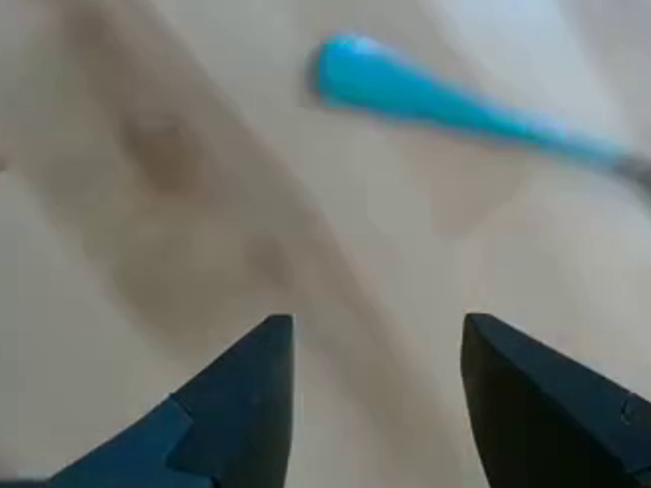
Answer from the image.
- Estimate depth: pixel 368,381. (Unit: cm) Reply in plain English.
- The camera is 19.8 centimetres from pixel 368,381.
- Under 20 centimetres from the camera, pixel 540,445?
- yes
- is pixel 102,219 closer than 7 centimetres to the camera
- no
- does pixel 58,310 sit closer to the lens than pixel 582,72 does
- yes
